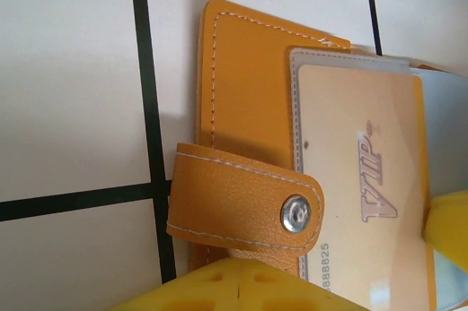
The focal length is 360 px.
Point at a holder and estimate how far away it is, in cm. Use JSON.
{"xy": [243, 82], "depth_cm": 10.0}
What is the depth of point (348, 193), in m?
0.112
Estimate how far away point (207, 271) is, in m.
0.083
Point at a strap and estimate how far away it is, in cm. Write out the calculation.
Location: (231, 203)
Opposite edges: (238, 248), (254, 160)
Size in the image = √((254 − 238)² + (248 − 160)²) = 89 px
Actual size ≈ 2.0 cm
Depth = focal length × actual size ÷ size in the image = 360 × 2.0 ÷ 89 = 8.1 cm
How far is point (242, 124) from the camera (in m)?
0.098
